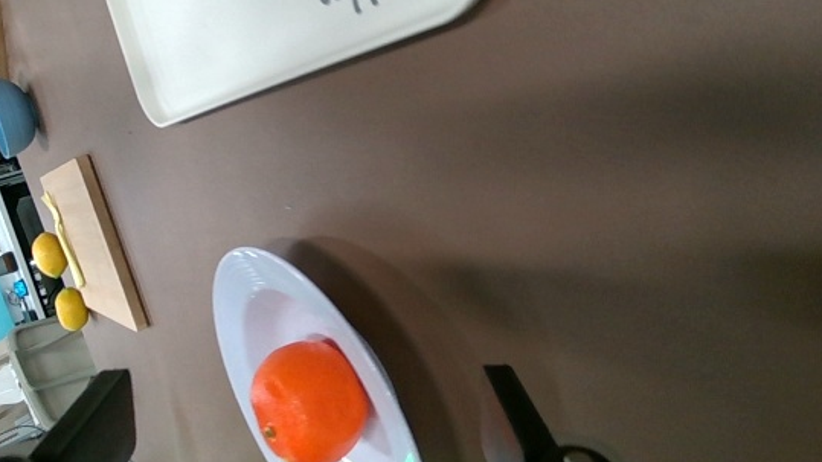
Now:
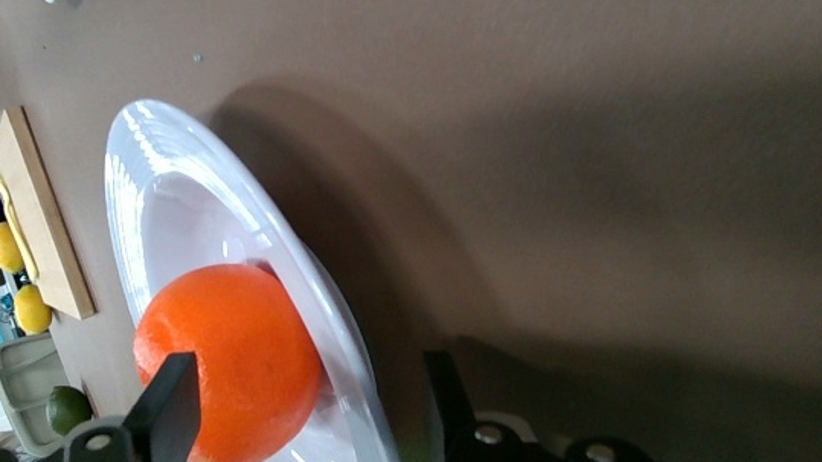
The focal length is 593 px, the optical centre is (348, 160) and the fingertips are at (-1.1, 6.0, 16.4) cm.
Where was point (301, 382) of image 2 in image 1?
[358, 418]
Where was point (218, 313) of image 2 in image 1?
[311, 379]
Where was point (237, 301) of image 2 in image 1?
[321, 371]
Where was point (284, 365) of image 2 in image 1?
[349, 409]
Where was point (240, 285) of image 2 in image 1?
[321, 360]
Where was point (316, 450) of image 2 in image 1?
[362, 455]
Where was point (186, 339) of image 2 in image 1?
[293, 396]
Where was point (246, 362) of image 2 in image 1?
[328, 408]
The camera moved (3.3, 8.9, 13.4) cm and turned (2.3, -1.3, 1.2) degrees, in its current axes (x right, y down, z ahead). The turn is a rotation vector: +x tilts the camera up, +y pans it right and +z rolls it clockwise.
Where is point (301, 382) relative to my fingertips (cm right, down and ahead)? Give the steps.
In image 1: (358, 418)
Lens distortion: small
Without the rotation = (358, 418) rotated by (-2.3, 1.3, -1.2) degrees = (378, 447)
Parallax in x = 378 − 301 = 77 px
Pixels from centre = 378 − 348 = 30 px
Depth = (focal length × move right − pixels from centre × move ahead) / parallax = (593 × 3.3 − 30 × 13.4) / 77 = (1956.9 − 402) / 77 = 1554.9 / 77 = 20.2 cm
Right of the camera = (x − centre x) × depth / focal length = (301 − 348) × 20.2 / 593 = -1.6 cm
Down from the camera = (y − centre y) × depth / focal length = (382 − 160) × 20.2 / 593 = 7.6 cm
From the fingertips = (right, down, depth) − fingertips = (-1.6, 7.6, 20.2) − (-1.1, 6.0, 16.4) = (-0.5, 1.6, 3.8) cm
Between the fingers? no
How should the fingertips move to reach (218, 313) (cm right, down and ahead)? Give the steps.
In image 1: (311, 379)
Lens distortion: small
Without the rotation = (311, 379) rotated by (-2.3, 1.3, -1.2) degrees = (329, 407)
Parallax in x = 329 − 218 = 111 px
Pixels from centre = 329 − 348 = -19 px
Depth = (focal length × move right − pixels from centre × move ahead) / parallax = (593 × 3.3 − (-19) × 13.4) / 111 = (1956.9 − (-254.6)) / 111 = 2211.5 / 111 = 19.9 cm
Right of the camera = (x − centre x) × depth / focal length = (218 − 348) × 19.9 / 593 = -4.4 cm
Down from the camera = (y − centre y) × depth / focal length = (313 − 160) × 19.9 / 593 = 5.1 cm
From the fingertips = (right, down, depth) − fingertips = (-4.4, 5.1, 19.9) − (-1.1, 6.0, 16.4) = (-3.3, -0.9, 3.5) cm
Between the fingers? no
